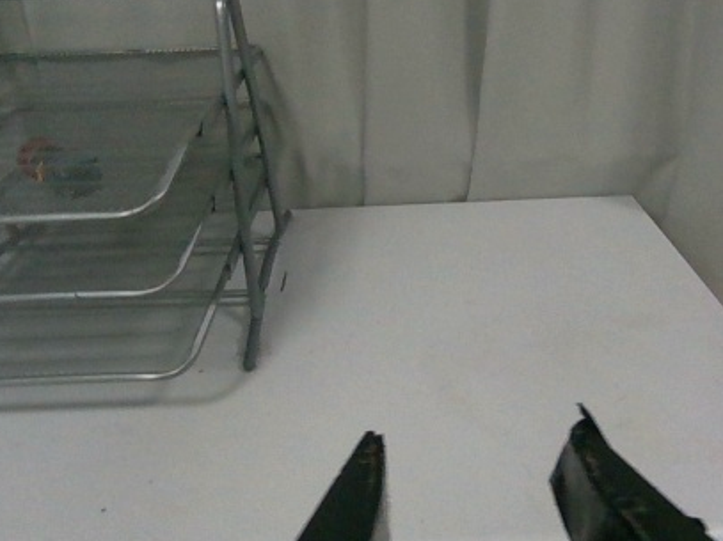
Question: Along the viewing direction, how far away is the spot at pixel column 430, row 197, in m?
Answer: 0.791

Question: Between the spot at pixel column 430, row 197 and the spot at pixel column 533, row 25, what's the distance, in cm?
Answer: 21.0

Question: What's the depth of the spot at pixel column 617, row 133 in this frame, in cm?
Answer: 73.7

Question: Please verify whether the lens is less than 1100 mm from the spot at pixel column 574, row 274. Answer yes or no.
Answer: yes

